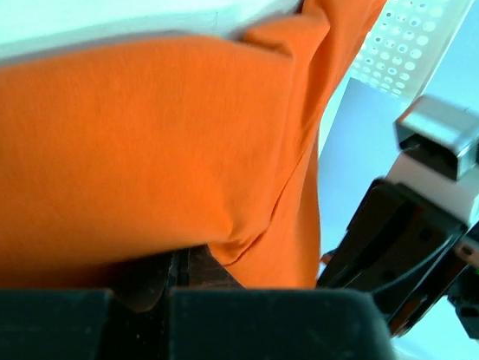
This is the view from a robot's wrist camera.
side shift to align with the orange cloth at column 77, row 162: 2.3 centimeters left
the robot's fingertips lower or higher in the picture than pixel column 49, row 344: higher
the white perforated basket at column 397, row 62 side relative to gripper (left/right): right
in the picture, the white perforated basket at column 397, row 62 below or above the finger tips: above
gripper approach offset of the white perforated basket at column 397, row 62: 24.1 centimeters
